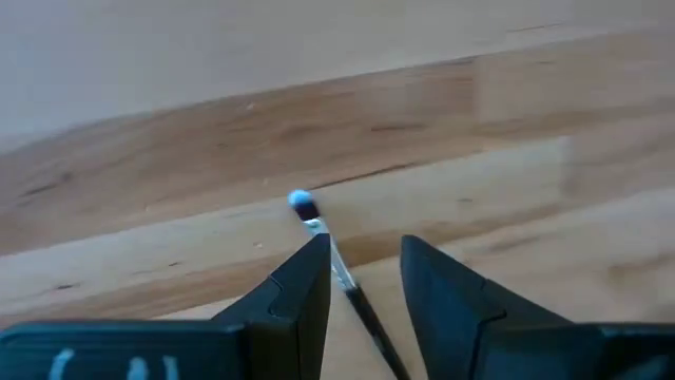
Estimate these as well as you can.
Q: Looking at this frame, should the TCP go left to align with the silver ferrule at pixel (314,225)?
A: Yes
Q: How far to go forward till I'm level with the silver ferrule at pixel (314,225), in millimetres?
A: 42 millimetres more.
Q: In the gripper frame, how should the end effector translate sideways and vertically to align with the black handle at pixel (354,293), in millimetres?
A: You'd move 3 millimetres to the left and 49 millimetres down.
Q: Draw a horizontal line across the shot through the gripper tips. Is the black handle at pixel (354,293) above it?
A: No.
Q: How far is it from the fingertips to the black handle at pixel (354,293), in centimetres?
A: 6.8 centimetres in a straight line.
